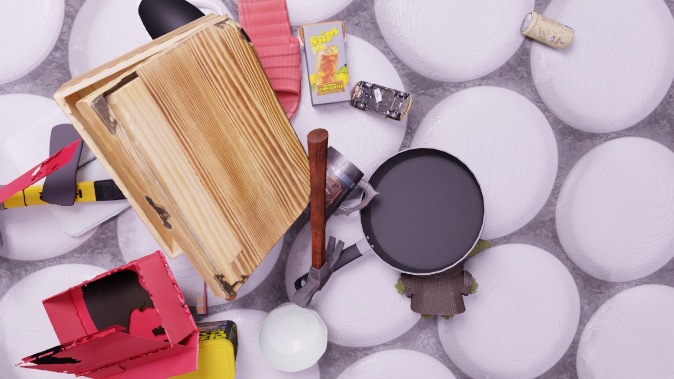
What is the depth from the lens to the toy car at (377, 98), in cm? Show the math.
Opposite edges: (351, 92), (410, 108)
Actual size across the line of sight ≈ 10.0 cm
Size in pixels = sqrt((410 - 351)^2 + (108 - 92)^2) = 61 px
Focal length ≈ 480 px
Depth = focal length * actual size / size in pixels = 480 * 10.0 / 61 = 78.7 cm
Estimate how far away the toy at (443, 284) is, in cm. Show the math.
Opposite edges: (395, 287), (491, 244)
Actual size across the line of sight ≈ 18.0 cm
Size in pixels = sqrt((491 - 395)^2 + (287 - 244)^2) = 105 px
Depth = focal length * actual size / size in pixels = 480 * 18.0 / 105 = 82.3 cm
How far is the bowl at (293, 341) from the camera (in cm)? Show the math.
Opposite edges: (293, 302), (293, 372)
Actual size across the line of sight ≈ 11.9 cm
Size in pixels = 372 - 302 = 70 px
Depth = focal length * actual size / size in pixels = 480 * 11.9 / 70 = 81.6 cm
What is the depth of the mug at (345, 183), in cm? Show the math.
Opposite edges: (328, 146), (328, 218)
Actual size across the line of sight ≈ 11.7 cm
Size in pixels = 218 - 146 = 72 px
Depth = focal length * actual size / size in pixels = 480 * 11.7 / 72 = 78.0 cm
